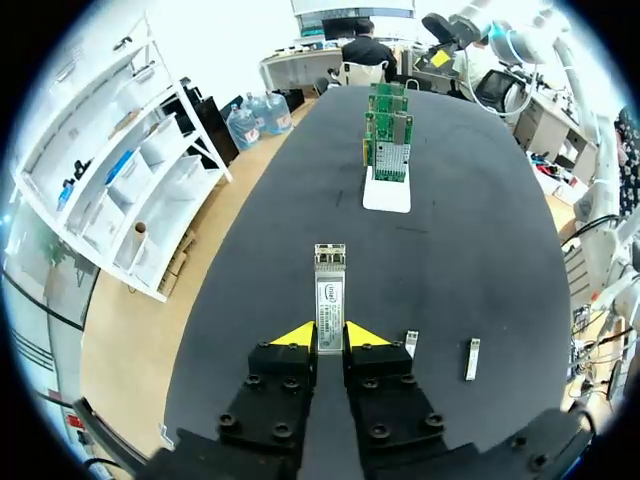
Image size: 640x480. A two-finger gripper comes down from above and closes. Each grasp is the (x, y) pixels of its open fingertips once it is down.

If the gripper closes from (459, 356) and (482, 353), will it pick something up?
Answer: Yes

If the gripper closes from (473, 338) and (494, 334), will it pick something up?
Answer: No

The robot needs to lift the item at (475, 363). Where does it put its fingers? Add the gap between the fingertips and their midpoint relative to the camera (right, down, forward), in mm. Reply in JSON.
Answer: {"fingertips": [[458, 361], [481, 358]], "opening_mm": 37, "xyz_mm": [183, 150, 197]}

